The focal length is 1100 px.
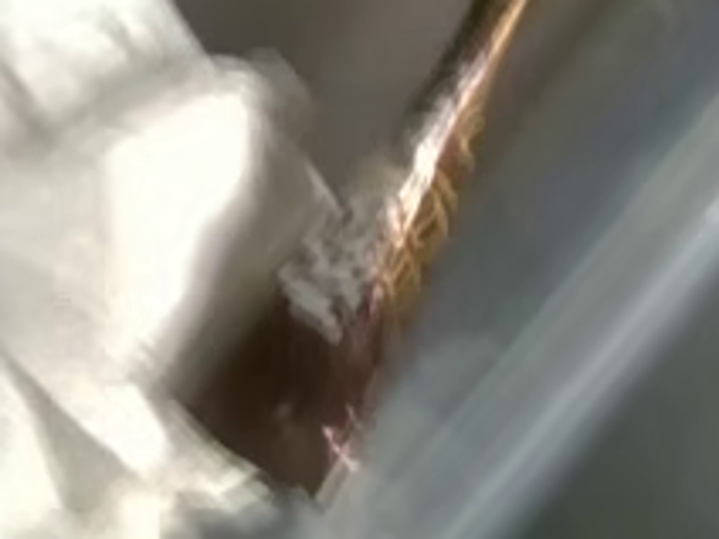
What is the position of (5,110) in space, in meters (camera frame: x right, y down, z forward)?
(-0.064, -0.029, 0.193)

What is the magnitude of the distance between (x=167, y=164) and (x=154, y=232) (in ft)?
0.040

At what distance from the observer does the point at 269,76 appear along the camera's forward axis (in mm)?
240

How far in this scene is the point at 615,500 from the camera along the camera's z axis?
266mm

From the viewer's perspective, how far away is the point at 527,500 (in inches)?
10.43

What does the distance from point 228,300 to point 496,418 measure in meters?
0.063

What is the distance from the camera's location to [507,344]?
15.5 centimetres

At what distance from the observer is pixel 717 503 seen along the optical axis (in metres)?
0.268

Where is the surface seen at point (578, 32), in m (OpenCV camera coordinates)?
(0.048, -0.053, 0.242)

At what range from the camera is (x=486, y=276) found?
251mm

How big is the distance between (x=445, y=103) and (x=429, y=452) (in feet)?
0.216

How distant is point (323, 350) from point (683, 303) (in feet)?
0.338

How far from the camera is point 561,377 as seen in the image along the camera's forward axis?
0.154 m

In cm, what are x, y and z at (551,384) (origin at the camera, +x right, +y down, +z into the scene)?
(2.6, 1.5, 15.4)

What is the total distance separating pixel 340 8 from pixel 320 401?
92 millimetres

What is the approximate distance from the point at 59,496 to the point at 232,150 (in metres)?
0.070

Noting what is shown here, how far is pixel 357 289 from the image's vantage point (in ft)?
0.621

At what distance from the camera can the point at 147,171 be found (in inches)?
7.60
